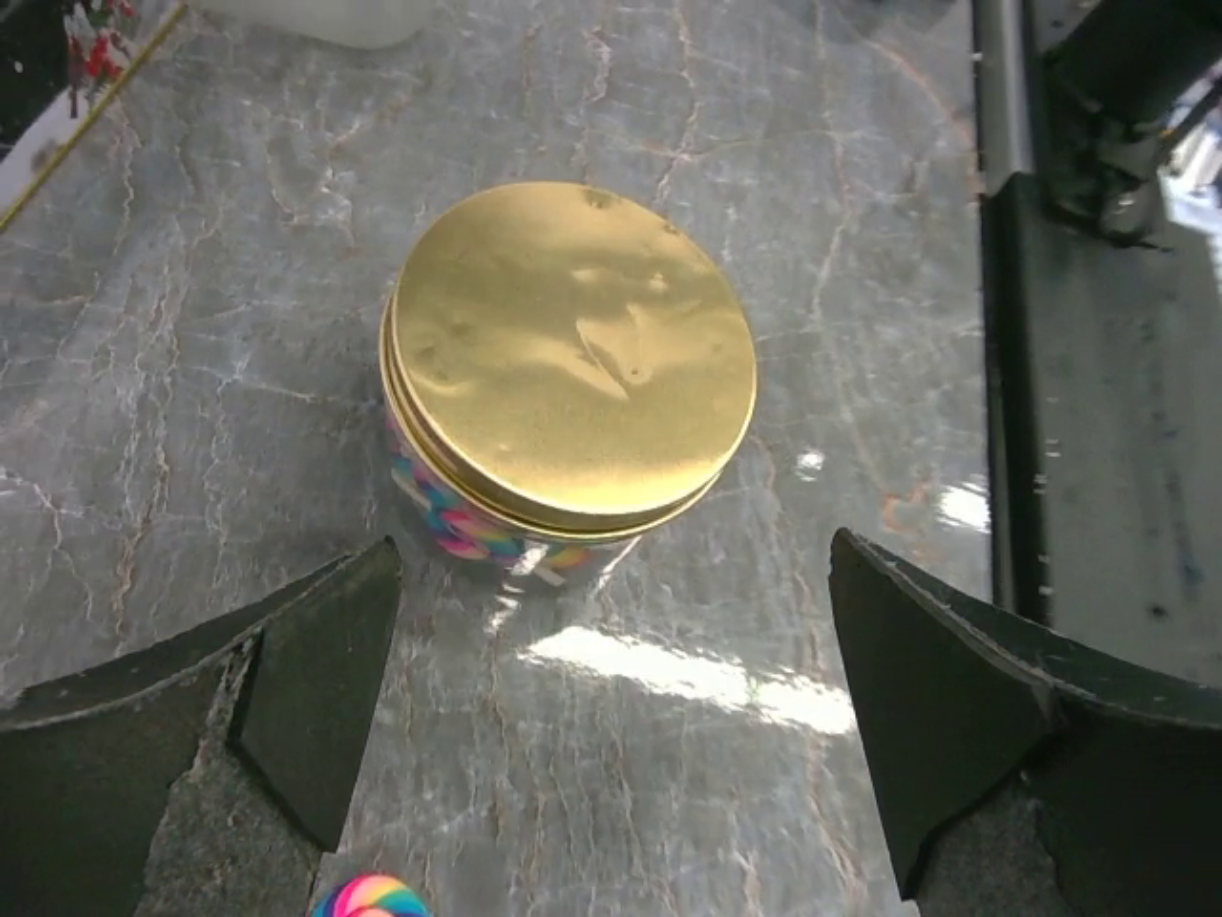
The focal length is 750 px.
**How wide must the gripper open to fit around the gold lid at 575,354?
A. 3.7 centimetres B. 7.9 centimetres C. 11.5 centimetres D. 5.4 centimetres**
B

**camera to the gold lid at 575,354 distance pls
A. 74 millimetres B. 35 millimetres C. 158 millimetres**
C

